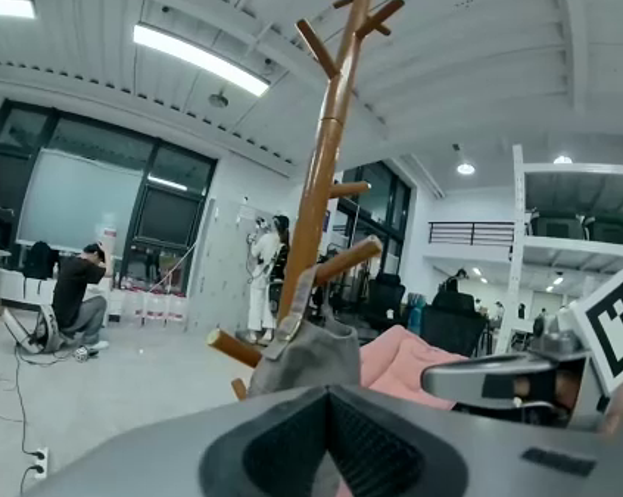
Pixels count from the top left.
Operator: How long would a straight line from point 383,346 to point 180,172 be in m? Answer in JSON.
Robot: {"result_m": 3.39}
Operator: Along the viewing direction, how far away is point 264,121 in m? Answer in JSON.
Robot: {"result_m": 2.64}
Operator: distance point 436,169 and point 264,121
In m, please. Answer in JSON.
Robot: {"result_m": 5.15}
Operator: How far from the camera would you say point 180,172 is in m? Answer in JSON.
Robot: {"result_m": 2.96}
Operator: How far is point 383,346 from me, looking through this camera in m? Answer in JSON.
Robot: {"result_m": 1.04}
